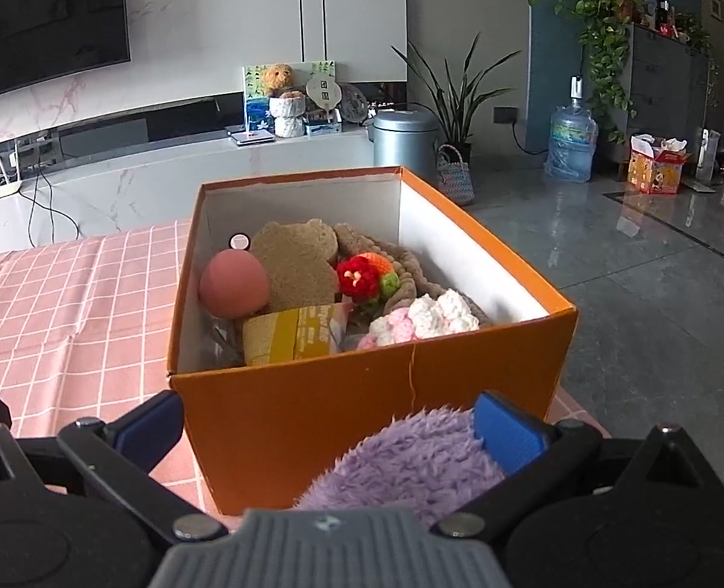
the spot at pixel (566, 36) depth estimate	200 cm
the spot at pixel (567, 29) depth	197 cm
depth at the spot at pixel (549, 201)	192 cm
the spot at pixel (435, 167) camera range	162 cm
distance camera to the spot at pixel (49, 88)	133 cm
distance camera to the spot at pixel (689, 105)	222 cm
